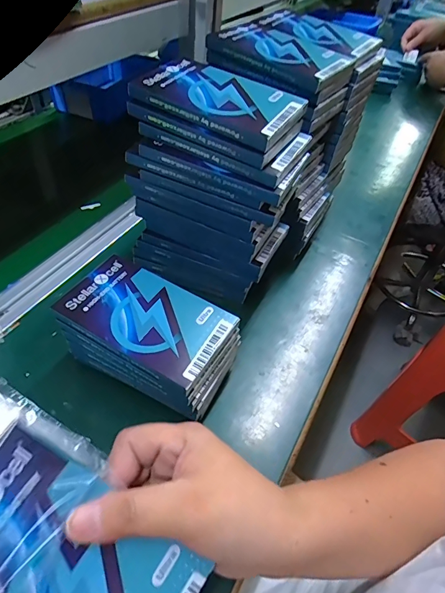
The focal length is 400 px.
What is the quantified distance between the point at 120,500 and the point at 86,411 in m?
0.16

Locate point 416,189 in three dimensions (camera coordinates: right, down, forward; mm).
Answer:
(491, -272, 1015)

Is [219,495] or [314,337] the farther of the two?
[314,337]

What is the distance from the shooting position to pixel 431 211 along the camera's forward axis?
1.01 m

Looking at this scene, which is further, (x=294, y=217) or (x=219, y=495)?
(x=294, y=217)

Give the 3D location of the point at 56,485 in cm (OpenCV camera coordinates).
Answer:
(-8.3, 9.4, 19.9)

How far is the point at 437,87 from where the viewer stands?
3.100 ft

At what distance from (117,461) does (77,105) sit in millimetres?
665

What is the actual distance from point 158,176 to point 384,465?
0.987ft

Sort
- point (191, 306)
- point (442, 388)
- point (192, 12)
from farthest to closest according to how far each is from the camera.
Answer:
point (442, 388) → point (192, 12) → point (191, 306)

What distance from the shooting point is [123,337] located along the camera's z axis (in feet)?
1.01

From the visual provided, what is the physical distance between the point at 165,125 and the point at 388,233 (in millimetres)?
371

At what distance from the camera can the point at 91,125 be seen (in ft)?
2.46

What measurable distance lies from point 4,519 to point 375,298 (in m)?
1.42

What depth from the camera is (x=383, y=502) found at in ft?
0.85

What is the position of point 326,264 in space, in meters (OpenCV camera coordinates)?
(0.134, -0.041, 0.515)

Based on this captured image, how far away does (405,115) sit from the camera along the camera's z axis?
91.4cm

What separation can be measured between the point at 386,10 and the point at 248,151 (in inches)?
62.91

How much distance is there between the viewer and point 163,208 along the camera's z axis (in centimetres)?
39.0

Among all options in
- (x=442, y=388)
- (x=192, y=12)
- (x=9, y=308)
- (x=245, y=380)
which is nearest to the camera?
(x=245, y=380)

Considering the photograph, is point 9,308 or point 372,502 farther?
point 9,308

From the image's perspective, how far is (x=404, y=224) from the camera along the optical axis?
107.7 cm

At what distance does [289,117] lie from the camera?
32.4cm
